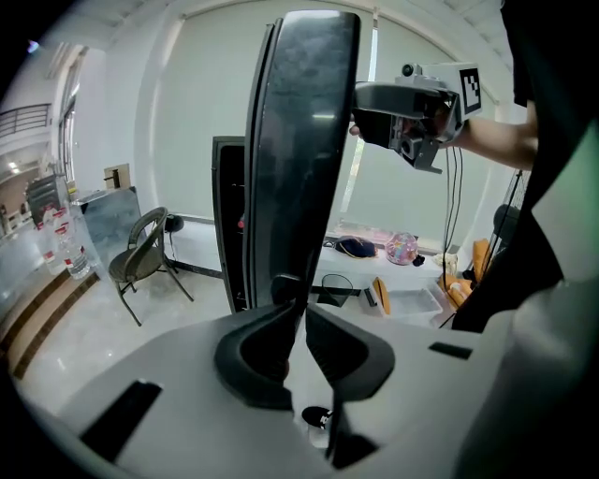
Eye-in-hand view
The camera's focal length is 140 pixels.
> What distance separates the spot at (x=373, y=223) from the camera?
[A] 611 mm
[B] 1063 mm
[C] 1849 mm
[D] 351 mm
B
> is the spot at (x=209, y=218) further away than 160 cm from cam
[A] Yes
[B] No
B
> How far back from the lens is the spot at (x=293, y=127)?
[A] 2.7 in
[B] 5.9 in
A
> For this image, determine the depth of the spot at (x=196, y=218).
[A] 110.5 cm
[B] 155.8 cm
A
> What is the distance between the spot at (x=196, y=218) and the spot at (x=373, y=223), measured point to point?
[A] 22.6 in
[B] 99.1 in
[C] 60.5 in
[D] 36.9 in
C
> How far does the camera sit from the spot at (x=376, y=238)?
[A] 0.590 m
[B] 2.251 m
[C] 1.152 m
C
